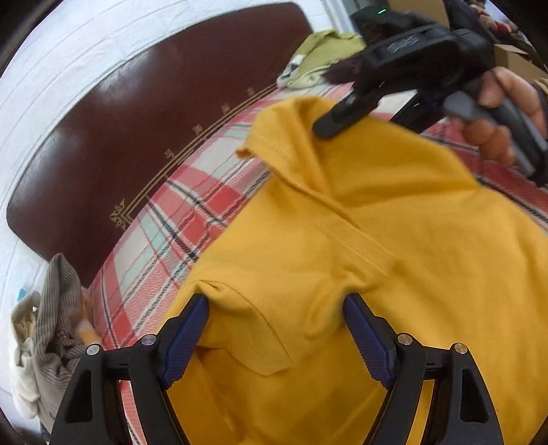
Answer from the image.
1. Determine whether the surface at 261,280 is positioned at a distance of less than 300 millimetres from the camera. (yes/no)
yes
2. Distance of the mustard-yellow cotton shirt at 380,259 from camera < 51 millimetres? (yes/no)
no
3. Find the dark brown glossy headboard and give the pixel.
143,117
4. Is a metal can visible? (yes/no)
no
